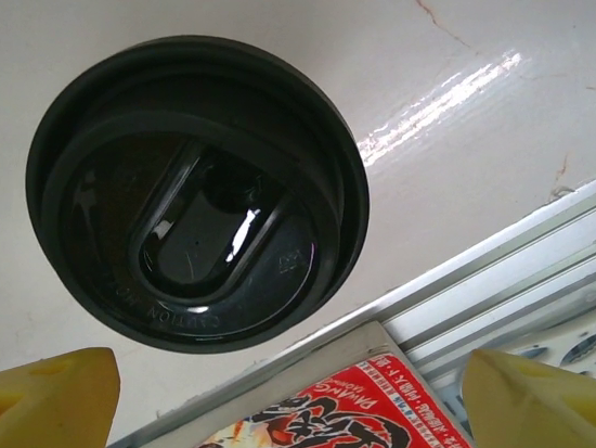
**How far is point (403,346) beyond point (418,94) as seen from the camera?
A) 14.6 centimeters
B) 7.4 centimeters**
B

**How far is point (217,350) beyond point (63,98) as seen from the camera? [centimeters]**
2.5 centimeters.

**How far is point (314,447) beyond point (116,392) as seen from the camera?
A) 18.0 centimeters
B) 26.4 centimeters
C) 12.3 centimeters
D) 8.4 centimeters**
A

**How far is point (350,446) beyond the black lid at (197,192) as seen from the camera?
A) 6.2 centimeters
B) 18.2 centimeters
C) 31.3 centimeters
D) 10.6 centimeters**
B

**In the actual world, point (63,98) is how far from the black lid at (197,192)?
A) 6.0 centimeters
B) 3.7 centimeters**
B

